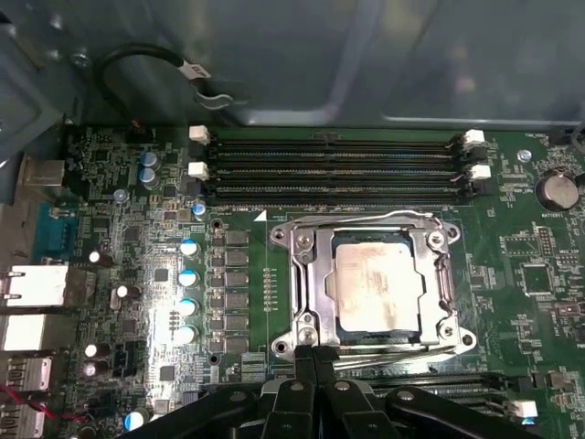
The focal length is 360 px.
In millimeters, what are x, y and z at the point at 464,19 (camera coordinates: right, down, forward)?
(67, -78, 137)

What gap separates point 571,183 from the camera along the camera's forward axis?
20.4 cm

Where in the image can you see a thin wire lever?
(384,358)

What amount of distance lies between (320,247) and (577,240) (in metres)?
0.15

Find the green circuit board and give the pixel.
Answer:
[119,229]

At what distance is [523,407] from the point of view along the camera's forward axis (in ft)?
0.52

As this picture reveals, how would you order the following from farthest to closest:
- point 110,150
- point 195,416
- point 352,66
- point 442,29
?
point 110,150, point 352,66, point 442,29, point 195,416

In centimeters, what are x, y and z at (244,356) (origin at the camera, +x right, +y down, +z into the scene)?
(-2.2, 6.3, 17.3)

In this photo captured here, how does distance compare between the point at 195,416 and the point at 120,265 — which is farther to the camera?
the point at 120,265

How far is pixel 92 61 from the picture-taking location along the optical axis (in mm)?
150

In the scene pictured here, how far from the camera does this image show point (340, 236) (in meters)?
0.19

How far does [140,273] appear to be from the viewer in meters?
0.18

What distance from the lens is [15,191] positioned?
6.11 inches

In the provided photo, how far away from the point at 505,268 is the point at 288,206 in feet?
0.40

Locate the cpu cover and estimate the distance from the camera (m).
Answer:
(438, 273), 0.185 m

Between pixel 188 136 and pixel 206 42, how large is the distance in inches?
2.40

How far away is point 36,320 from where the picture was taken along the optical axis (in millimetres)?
144

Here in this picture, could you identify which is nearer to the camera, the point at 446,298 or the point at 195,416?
the point at 195,416

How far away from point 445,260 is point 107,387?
0.17 m

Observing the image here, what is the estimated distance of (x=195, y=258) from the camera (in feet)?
0.60
